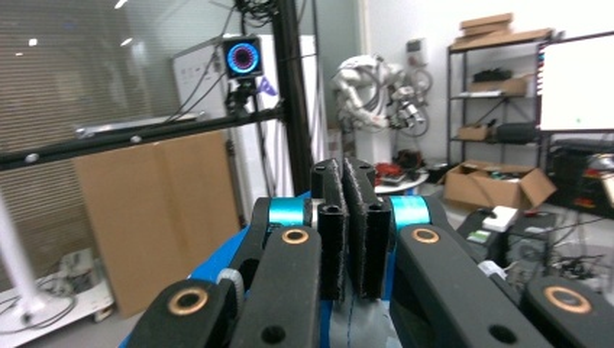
closer to camera (the surface at (103, 179) vs the surface at (74, 210)) - the surface at (103, 179)
closer to camera (the surface at (306, 51) vs the surface at (461, 215)) - the surface at (306, 51)
closer to camera (the surface at (509, 87) vs the surface at (236, 226)) - the surface at (236, 226)
the surface at (122, 41) depth (from camera) - 2.02 metres
